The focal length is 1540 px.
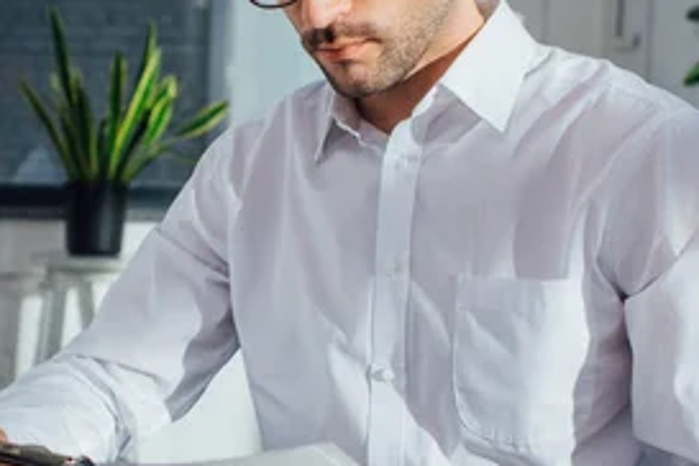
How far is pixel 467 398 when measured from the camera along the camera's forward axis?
1533mm

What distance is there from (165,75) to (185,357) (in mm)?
2203

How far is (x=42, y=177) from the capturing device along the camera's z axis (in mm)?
3763

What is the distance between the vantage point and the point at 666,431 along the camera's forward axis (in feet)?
4.56

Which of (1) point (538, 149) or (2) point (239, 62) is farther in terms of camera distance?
(2) point (239, 62)

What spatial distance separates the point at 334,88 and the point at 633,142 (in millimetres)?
337

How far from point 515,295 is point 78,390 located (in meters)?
0.47

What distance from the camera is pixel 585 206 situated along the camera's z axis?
59.7 inches

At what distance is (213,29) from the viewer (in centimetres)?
388

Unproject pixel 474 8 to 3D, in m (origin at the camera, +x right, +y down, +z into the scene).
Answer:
(0.14, -0.24, 1.70)

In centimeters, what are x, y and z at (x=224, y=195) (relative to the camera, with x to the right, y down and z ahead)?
(-15, -4, 179)

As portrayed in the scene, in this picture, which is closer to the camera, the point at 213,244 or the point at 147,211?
the point at 213,244

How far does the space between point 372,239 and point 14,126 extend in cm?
229

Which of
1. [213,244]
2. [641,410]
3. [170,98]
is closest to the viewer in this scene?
[641,410]

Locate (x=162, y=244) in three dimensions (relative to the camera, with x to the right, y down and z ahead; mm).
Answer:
(-219, 13, 1796)

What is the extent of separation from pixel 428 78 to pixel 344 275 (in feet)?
0.77

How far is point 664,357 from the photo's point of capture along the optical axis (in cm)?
139

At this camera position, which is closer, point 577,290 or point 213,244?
point 577,290

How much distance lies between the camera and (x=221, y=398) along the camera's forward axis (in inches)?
144

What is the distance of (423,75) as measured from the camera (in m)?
1.68

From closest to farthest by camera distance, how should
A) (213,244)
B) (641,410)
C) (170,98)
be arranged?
(641,410)
(213,244)
(170,98)

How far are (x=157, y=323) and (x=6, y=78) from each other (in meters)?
2.15

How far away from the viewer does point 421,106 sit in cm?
162
